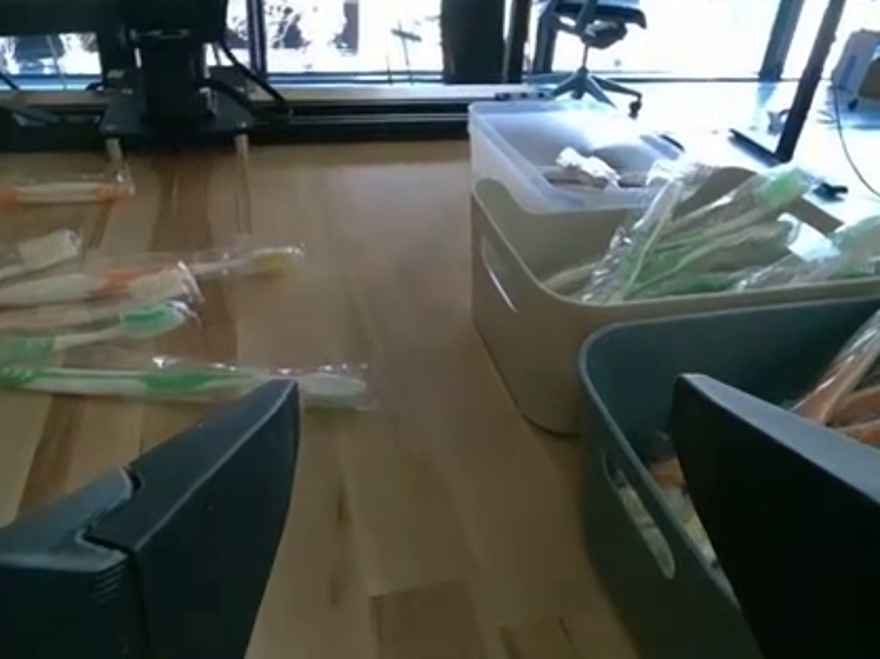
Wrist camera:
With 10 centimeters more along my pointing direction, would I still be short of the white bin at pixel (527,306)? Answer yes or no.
Yes
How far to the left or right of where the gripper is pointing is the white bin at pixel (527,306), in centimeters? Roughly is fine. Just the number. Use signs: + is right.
3
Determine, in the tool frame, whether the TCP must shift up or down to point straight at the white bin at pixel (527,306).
down
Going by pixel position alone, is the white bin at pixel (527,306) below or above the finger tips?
Above
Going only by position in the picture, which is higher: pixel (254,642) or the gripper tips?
The gripper tips
